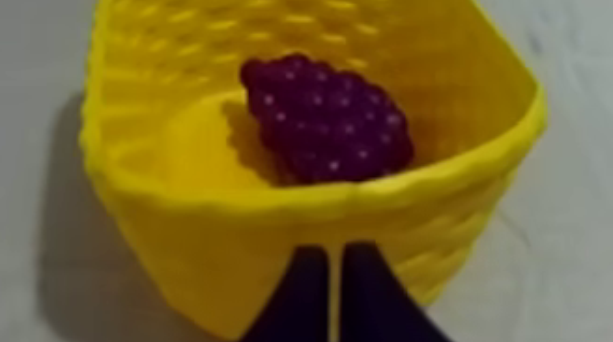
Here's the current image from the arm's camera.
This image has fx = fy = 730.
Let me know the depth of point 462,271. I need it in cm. 36.8 centimetres.
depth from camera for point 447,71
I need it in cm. 38.1 centimetres.
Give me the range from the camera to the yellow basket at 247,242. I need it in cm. 25.7 centimetres.
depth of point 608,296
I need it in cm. 35.3 centimetres.
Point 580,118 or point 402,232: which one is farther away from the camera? Point 580,118.
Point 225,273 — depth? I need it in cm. 27.5 centimetres.
